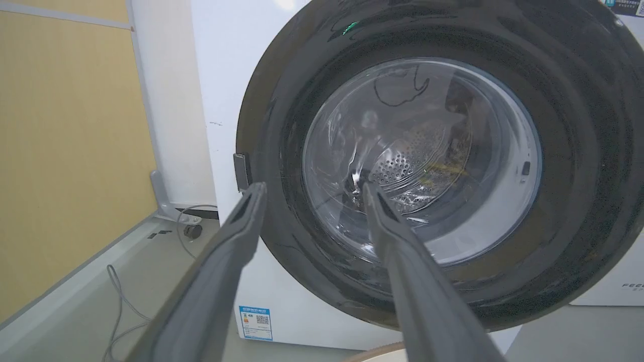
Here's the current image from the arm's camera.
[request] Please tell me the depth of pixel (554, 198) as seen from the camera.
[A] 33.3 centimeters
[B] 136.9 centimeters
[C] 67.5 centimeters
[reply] A
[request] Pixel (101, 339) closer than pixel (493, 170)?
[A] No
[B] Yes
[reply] A
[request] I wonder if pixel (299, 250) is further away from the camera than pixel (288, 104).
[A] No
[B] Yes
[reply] B
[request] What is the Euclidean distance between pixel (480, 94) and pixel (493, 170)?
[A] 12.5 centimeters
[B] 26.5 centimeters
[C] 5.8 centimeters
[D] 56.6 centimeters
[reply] A
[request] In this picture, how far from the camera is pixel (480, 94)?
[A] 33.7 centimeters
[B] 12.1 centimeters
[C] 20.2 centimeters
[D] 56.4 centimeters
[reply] A
